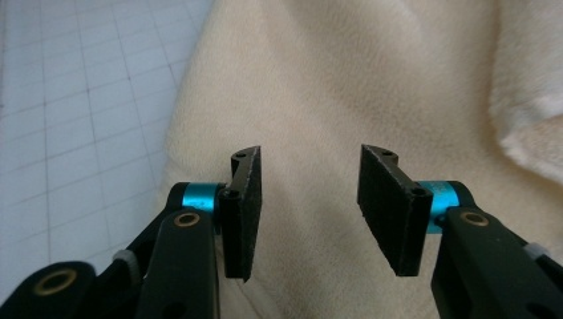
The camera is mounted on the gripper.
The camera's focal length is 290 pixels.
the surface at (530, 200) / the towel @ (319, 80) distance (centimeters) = 11
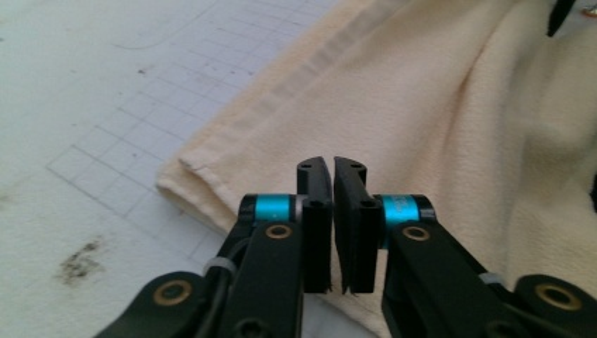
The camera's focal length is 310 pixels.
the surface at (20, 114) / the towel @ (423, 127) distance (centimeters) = 28
